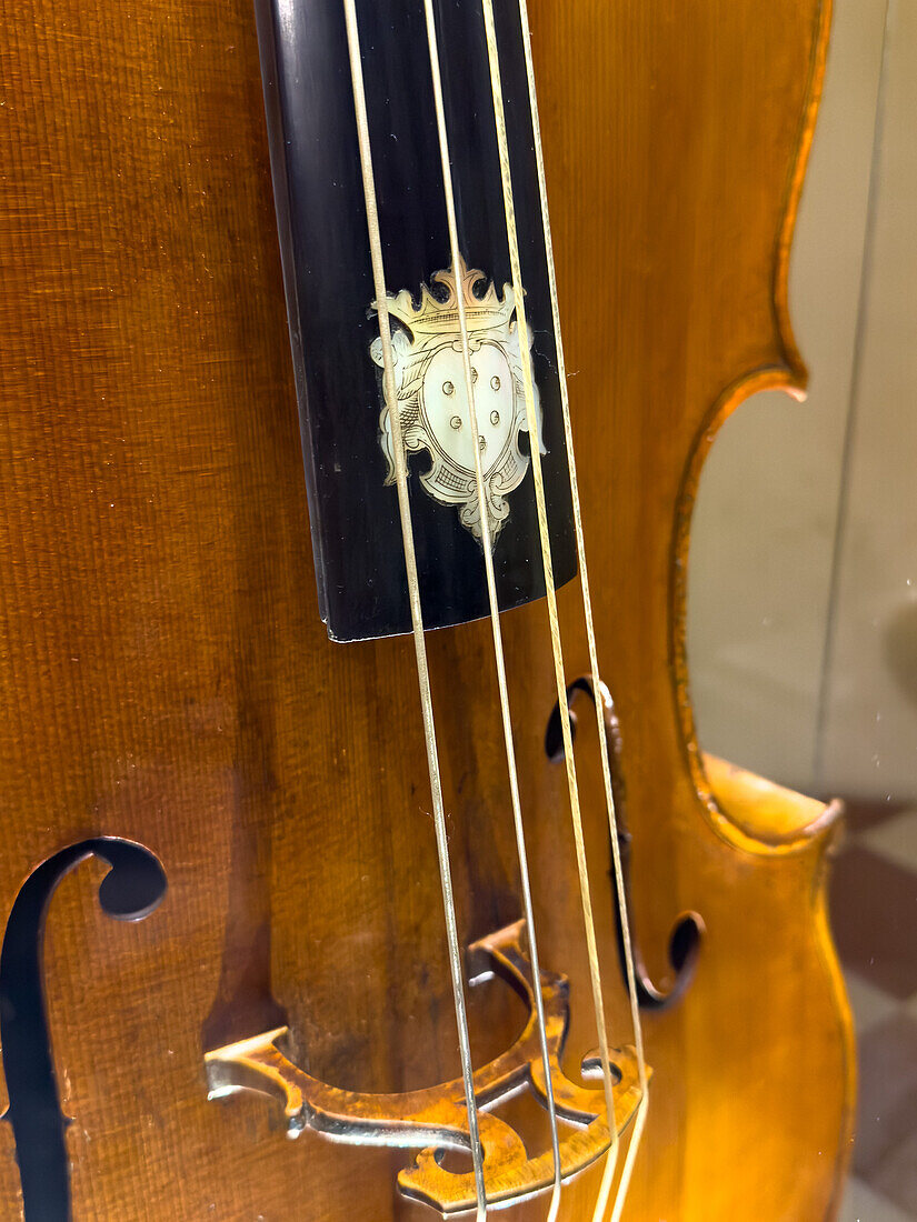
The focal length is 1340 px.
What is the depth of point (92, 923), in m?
0.256
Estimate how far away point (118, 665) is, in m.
0.251
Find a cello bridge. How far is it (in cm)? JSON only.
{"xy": [448, 1101], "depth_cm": 28.4}
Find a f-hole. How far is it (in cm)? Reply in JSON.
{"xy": [686, 920], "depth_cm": 35.2}
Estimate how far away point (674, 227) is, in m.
0.323
